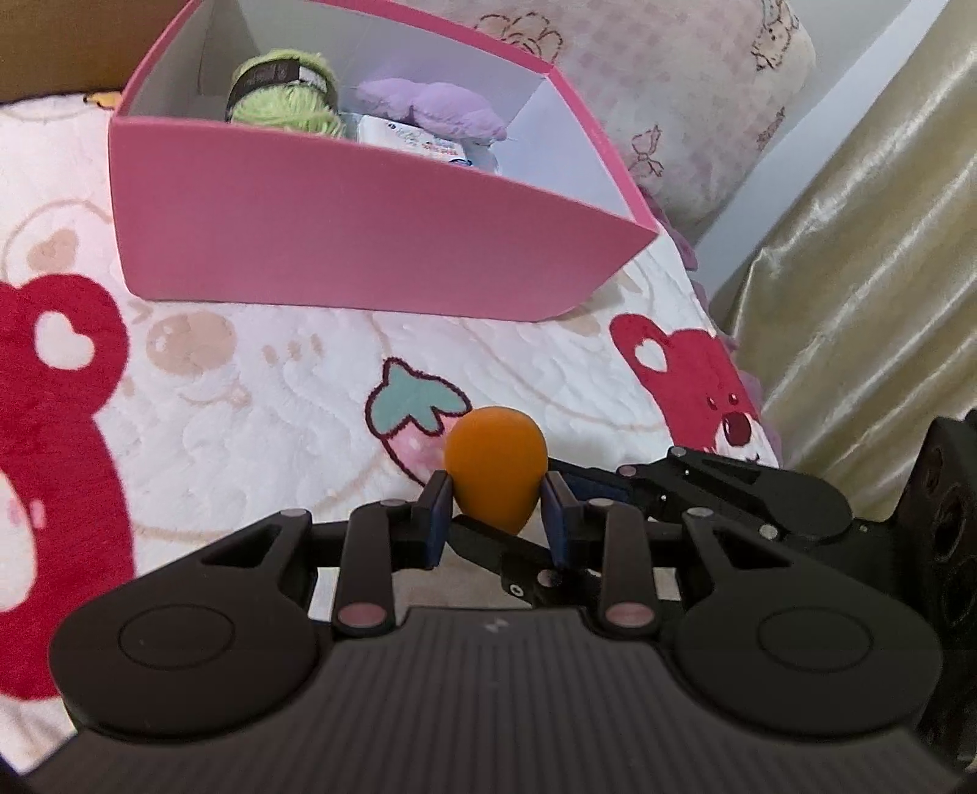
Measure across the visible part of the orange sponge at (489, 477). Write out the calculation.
Actual size ≈ 4.0 cm
Endpoints: (475, 519), (512, 409)
Size in the image = √((512 − 475)² + (519 − 409)²) = 116 px
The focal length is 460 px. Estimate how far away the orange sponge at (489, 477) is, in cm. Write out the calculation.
Depth = focal length × actual size / size in the image = 460 × 4.0 / 116 = 15.9 cm
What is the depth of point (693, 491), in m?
0.16
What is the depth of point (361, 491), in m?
0.20
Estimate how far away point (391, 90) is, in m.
0.27
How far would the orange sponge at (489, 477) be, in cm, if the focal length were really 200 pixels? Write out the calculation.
Depth = focal length × actual size / size in the image = 200 × 4.0 / 116 = 6.9 cm
